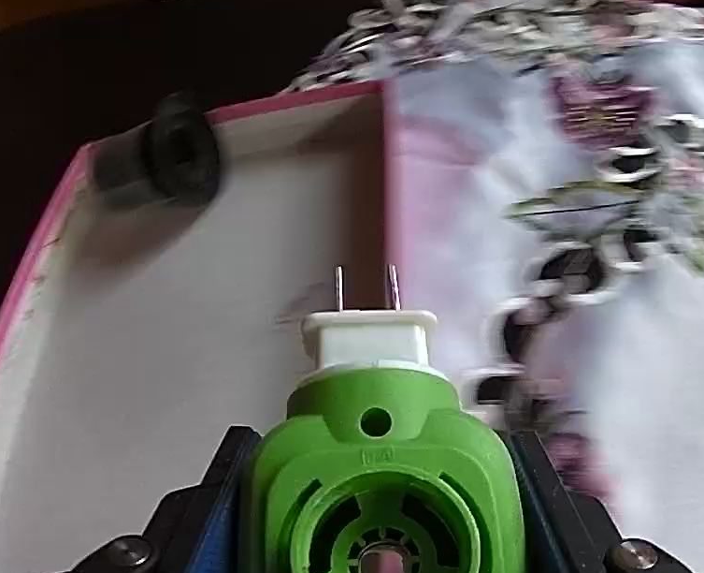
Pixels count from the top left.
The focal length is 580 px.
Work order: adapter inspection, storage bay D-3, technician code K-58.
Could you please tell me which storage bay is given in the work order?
Bay D-3

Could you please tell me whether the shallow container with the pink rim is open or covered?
Open at the top

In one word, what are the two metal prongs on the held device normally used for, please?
Power

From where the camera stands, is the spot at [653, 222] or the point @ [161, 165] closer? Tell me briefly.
The nearer one is the spot at [653, 222].

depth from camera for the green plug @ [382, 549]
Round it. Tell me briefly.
About 9 centimetres.

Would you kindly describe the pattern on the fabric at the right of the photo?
Flowers, leaves and chain-like loops

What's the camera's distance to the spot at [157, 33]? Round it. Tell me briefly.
46 centimetres from the camera.

